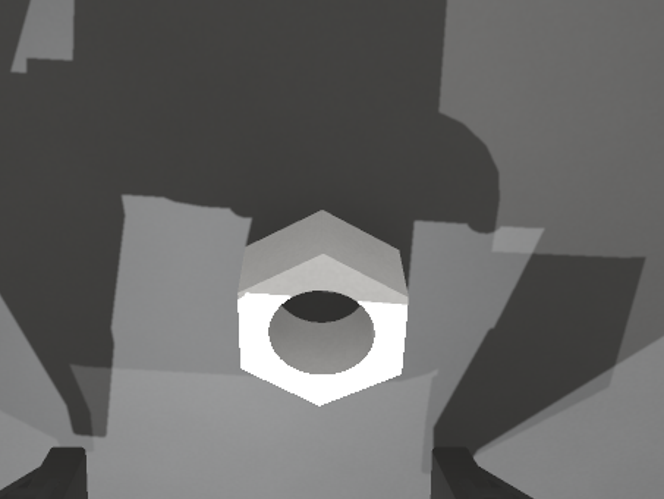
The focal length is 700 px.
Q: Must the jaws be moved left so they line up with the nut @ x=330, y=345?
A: no
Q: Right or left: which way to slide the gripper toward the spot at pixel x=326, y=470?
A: Easy: right.
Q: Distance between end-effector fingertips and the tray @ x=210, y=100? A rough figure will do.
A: I'd put it at 7 cm.
